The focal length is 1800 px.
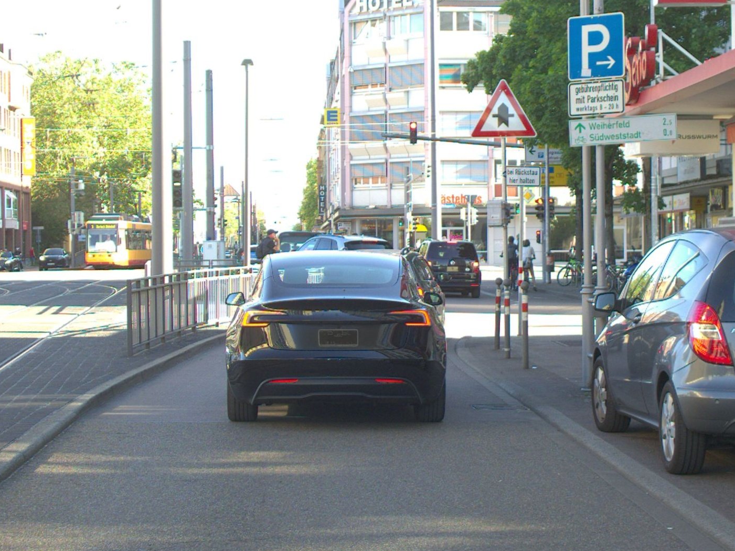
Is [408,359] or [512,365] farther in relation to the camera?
[512,365]

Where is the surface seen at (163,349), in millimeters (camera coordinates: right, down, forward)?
(-2674, 965, 23589)

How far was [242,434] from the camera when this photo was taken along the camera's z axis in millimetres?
14410

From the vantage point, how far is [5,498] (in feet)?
35.8

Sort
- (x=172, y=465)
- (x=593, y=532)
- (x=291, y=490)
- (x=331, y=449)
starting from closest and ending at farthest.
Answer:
(x=593, y=532)
(x=291, y=490)
(x=172, y=465)
(x=331, y=449)

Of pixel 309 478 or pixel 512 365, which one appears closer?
pixel 309 478

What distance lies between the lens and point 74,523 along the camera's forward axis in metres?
9.75

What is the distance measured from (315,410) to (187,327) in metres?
11.6

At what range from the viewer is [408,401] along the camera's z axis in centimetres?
1423

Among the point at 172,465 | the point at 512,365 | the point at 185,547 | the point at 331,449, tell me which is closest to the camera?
the point at 185,547

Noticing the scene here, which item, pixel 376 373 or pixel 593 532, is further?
pixel 376 373

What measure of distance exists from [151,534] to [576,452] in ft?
15.2

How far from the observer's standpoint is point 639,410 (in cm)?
1312

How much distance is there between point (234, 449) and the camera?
13.5 meters

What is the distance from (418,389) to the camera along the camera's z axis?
14.2 metres

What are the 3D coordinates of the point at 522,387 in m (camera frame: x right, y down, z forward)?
(1.60, 1.15, 18.64)

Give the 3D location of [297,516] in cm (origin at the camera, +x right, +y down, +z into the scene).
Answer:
(-40, 136, 1023)

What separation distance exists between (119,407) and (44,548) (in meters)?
7.83

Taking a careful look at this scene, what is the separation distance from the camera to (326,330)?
14092 millimetres

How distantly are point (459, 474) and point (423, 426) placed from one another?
306 cm

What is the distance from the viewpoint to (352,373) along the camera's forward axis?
1411 centimetres

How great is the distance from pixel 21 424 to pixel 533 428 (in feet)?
13.8

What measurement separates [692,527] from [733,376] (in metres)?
1.53
